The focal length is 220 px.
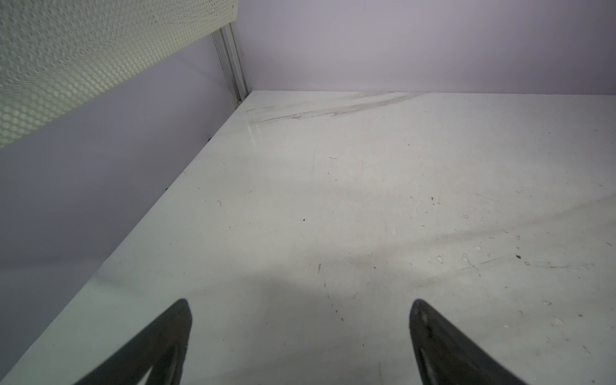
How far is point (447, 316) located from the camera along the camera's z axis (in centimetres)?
14.7

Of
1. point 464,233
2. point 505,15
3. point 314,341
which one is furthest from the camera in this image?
point 505,15

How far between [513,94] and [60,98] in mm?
491

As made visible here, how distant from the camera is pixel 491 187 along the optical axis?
0.213m

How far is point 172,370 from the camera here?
0.081m

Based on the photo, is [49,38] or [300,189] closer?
[49,38]

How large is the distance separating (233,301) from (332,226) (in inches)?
4.03

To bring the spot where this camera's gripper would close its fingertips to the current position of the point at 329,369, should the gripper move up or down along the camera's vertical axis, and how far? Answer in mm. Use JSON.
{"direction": "down", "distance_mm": 55}

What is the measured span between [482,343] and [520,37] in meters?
0.389

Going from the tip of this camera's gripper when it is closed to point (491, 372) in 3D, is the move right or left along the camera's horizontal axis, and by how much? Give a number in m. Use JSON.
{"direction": "right", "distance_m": 0.053}

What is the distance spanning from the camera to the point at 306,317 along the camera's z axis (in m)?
0.157

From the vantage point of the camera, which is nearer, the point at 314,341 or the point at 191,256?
the point at 314,341

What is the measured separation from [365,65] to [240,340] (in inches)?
16.20

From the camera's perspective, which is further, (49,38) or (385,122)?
(385,122)

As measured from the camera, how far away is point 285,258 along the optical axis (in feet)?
0.622

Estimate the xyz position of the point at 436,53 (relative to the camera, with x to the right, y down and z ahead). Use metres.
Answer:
(0.214, -0.201, 0.344)

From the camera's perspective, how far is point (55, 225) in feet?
0.649

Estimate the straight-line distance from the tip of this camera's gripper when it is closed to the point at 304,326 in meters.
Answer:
0.071

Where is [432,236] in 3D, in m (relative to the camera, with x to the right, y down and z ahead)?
(0.112, 0.038, 0.187)

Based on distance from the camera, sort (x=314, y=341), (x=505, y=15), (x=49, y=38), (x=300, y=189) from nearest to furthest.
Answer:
1. (x=49, y=38)
2. (x=314, y=341)
3. (x=300, y=189)
4. (x=505, y=15)

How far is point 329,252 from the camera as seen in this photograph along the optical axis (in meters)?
0.188

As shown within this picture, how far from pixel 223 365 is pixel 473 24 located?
0.474 metres

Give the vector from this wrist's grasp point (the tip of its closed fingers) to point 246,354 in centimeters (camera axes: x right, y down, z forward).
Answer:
(-3.7, 5.3, 5.2)

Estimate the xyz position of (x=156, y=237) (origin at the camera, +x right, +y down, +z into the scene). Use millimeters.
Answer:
(-148, 46, 221)

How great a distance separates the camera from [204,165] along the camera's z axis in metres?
0.292

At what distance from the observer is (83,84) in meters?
0.111

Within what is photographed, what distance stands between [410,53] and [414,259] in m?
0.326
